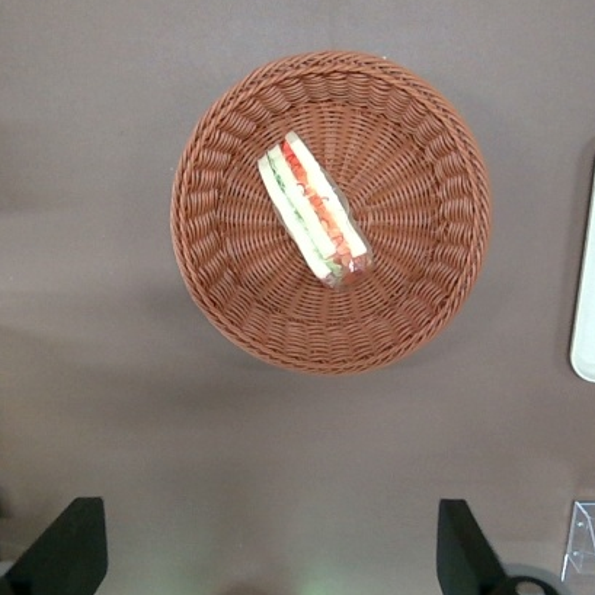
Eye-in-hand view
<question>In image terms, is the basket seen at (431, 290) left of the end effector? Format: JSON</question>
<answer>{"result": false}</answer>
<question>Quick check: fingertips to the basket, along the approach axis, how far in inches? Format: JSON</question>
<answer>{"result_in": 15.9}</answer>
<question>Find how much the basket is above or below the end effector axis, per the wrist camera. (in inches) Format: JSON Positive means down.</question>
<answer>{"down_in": -0.8}</answer>
